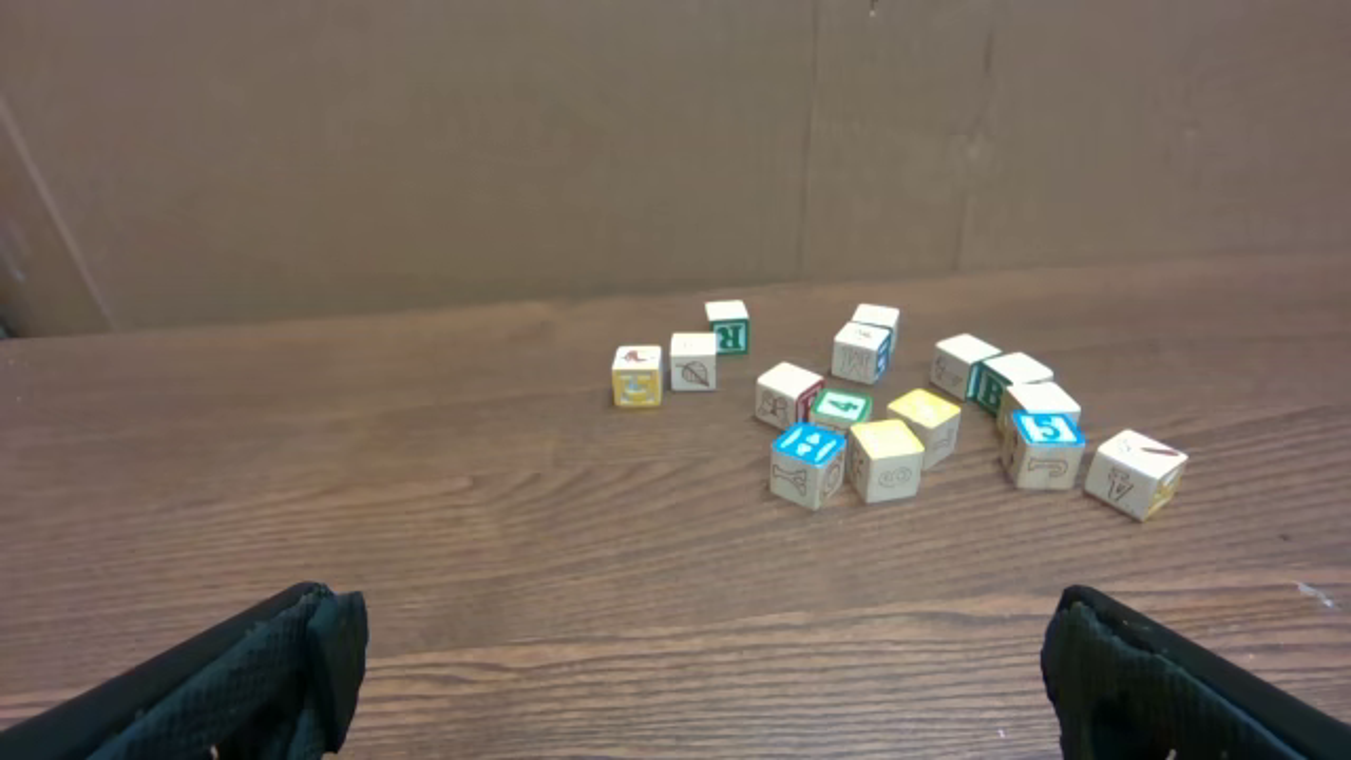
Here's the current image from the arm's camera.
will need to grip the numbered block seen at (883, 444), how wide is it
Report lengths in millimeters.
36 millimeters
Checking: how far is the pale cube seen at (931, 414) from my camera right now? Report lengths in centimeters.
38.3 centimeters
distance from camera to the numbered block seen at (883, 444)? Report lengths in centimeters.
35.9 centimeters
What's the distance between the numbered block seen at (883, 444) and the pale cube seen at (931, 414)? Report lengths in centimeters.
4.4 centimeters
